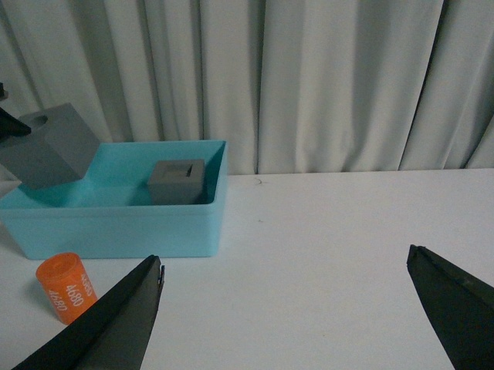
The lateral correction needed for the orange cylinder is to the left.
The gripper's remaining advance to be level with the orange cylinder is 16.8 centimeters.
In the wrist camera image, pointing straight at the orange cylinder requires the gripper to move down.
